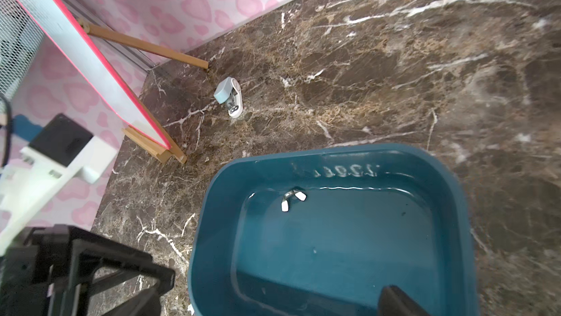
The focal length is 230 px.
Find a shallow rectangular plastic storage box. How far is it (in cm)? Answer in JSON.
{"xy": [288, 275], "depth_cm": 25.6}
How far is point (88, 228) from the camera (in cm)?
60.4
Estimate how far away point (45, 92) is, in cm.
54.5
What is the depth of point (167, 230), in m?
0.41
